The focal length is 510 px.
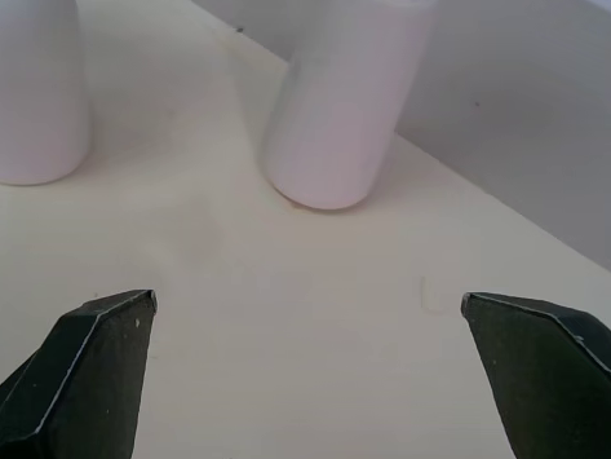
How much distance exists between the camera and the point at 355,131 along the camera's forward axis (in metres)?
0.297

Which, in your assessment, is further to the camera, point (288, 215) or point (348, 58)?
point (288, 215)

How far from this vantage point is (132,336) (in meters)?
0.087

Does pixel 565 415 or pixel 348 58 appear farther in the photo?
pixel 348 58

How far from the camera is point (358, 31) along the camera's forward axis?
25.3 cm

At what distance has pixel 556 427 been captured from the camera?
7.6cm

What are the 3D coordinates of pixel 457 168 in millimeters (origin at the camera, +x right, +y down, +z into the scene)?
(121, -48, 419)

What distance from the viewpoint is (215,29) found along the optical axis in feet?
1.438

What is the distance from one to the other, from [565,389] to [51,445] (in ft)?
0.228

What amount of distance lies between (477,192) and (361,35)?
200mm

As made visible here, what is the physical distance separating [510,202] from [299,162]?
0.625ft

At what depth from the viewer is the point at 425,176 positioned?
404mm

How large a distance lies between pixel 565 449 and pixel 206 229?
0.266 metres

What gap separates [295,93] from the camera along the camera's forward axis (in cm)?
29.9

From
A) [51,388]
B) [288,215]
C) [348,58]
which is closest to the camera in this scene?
[51,388]

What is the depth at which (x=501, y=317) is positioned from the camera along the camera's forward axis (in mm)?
91

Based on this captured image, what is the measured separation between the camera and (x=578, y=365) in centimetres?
7.2

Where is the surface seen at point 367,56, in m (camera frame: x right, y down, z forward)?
(0.030, -0.086, 0.261)

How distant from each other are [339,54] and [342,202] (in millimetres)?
105

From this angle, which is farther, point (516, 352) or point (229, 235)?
point (229, 235)

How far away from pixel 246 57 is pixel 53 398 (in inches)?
15.87

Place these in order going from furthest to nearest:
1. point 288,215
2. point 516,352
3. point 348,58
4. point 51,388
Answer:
point 288,215
point 348,58
point 516,352
point 51,388

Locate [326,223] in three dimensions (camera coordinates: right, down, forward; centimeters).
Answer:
(1.4, -0.4, 34.9)
